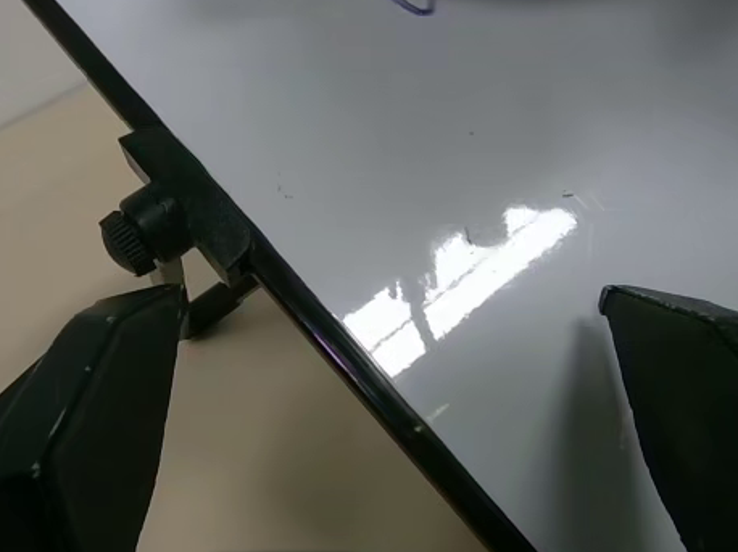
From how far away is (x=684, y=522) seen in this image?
82mm

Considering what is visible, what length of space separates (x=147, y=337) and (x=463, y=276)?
5.4 centimetres

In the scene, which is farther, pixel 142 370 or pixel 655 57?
pixel 655 57

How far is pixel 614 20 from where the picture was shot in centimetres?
13.3

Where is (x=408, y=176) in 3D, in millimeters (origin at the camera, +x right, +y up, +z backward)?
(7, 19, -118)

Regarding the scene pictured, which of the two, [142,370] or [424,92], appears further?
[424,92]

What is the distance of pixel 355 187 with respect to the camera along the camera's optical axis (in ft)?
0.379

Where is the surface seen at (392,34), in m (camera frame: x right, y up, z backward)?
(0.005, 0.050, -0.128)

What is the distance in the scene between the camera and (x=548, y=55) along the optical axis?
0.130 m

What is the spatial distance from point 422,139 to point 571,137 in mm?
29

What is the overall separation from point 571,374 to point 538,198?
0.033 m

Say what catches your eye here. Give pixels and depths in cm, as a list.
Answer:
- side knob [134, 235]: 8.0 cm

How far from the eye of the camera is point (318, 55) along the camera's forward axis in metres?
0.125

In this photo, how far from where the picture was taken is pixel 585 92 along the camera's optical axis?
128mm

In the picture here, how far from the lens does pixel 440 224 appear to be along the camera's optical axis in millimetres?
115

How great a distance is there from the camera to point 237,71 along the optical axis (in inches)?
4.79

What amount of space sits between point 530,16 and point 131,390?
109 millimetres
